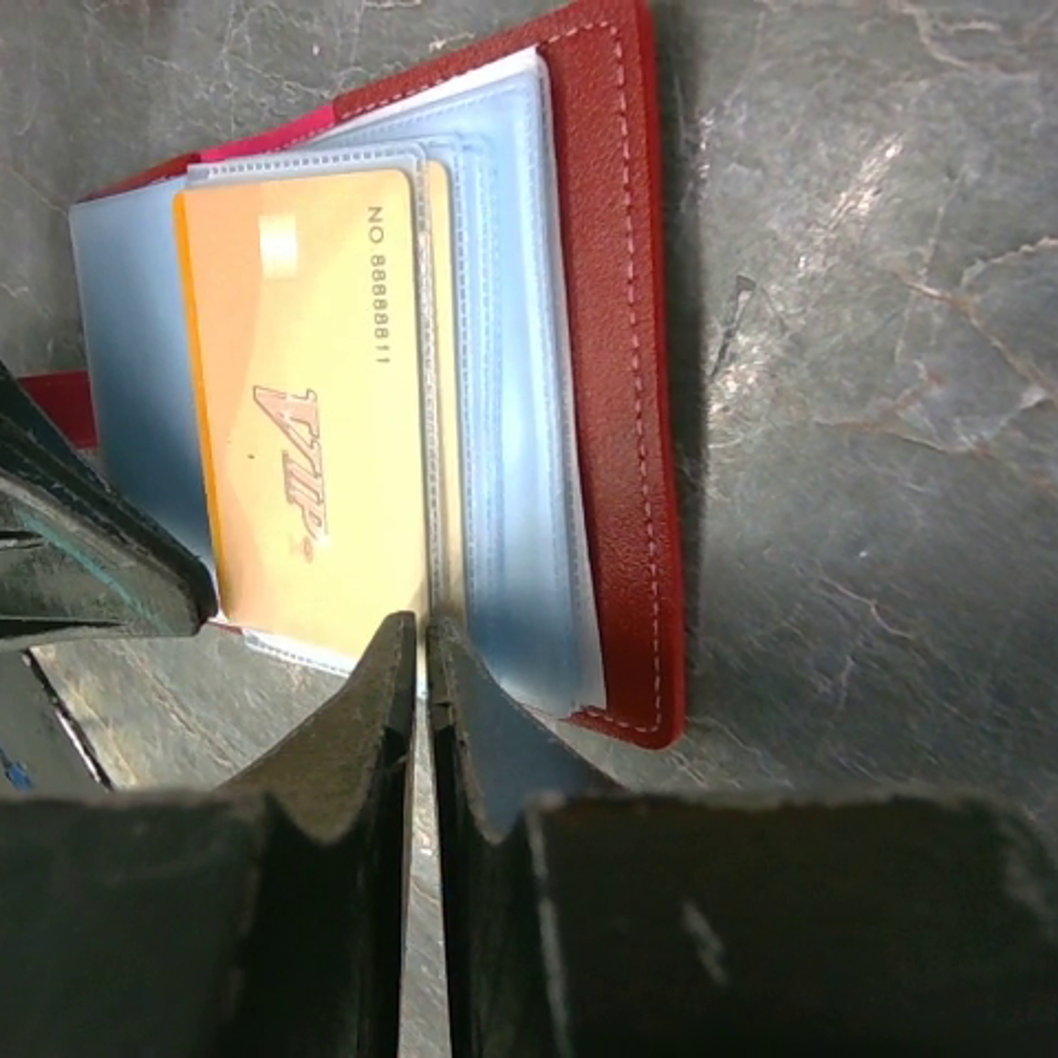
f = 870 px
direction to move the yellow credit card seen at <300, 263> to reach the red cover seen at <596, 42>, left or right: right
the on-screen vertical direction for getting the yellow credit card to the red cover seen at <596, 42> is up
